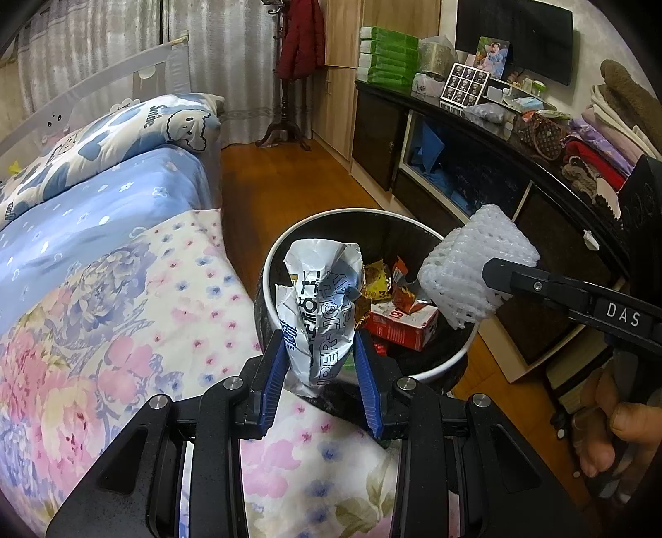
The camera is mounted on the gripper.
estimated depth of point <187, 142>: 64cm.
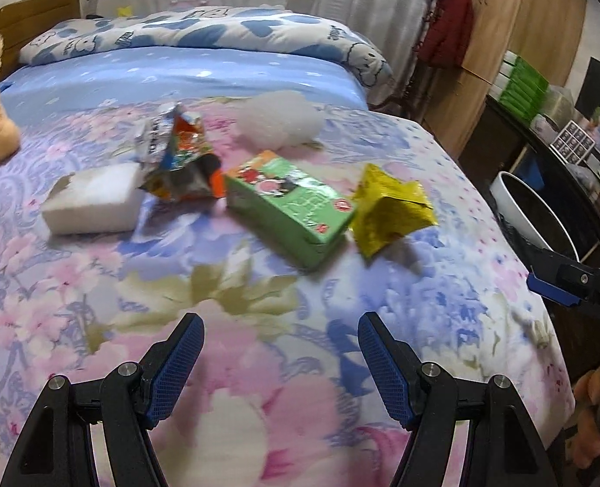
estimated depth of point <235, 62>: 64cm.
